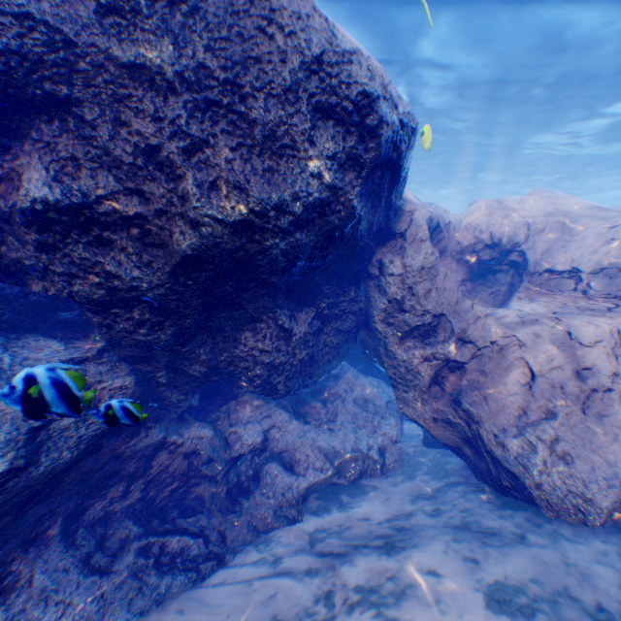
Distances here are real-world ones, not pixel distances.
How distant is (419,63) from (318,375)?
1332 centimetres

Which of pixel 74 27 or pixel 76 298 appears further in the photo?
pixel 76 298

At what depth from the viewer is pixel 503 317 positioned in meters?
5.38

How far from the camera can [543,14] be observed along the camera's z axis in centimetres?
952

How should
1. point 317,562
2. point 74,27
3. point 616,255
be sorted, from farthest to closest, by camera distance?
point 616,255, point 317,562, point 74,27

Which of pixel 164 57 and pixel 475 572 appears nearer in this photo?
pixel 164 57

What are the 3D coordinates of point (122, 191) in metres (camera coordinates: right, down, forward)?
(-1.85, -1.17, 3.06)

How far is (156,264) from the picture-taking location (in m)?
3.34

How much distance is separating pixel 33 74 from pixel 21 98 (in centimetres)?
24

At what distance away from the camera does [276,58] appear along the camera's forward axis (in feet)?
10.3

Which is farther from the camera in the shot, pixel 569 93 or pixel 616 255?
pixel 569 93

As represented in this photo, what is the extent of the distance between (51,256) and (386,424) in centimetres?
645

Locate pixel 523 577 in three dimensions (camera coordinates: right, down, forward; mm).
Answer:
(2083, 2615, 3037)

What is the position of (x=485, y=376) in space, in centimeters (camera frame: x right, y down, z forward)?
(288, 109, 511)

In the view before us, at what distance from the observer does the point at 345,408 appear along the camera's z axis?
7.18m

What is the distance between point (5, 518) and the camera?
321 centimetres

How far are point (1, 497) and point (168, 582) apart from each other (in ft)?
7.03

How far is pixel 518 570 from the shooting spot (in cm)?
313

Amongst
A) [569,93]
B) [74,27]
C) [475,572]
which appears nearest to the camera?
[74,27]

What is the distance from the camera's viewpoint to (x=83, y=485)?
406 cm

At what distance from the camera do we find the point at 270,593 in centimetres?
346

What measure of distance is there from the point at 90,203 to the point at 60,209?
24 centimetres

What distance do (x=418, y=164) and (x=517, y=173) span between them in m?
7.45
